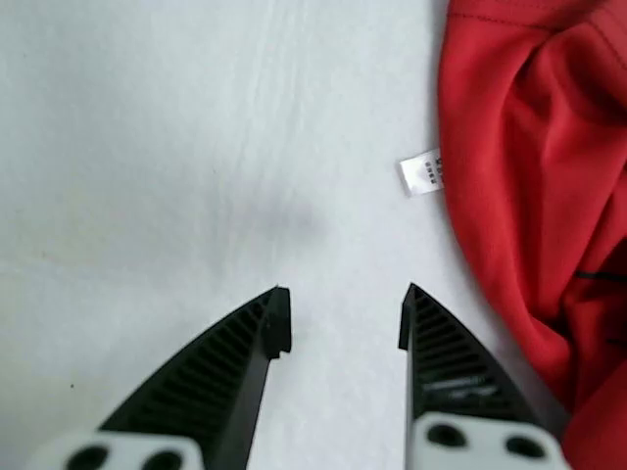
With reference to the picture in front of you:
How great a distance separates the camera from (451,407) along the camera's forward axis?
0.084 meters

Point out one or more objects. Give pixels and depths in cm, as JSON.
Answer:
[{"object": "small white label", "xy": [423, 172], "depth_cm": 17.8}]

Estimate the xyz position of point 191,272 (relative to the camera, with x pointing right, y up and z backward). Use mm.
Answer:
(-48, -14, -176)

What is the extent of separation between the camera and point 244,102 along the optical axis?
0.591 ft

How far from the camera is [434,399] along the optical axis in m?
0.086

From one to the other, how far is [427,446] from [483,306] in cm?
11.4

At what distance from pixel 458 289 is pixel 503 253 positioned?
2.2 centimetres

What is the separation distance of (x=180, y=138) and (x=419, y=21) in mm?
108

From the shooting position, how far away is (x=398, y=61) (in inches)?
7.10

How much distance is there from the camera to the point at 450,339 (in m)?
0.105

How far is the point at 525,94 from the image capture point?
0.177m

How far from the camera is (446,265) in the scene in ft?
0.578

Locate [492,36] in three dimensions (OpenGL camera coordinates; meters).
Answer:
(0.071, 0.079, -0.176)

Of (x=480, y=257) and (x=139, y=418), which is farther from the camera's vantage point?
(x=480, y=257)

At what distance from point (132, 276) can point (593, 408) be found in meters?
0.178

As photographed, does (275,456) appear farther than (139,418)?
Yes

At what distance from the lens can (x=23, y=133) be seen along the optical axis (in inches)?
7.09

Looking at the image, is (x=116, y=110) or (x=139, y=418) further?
(x=116, y=110)
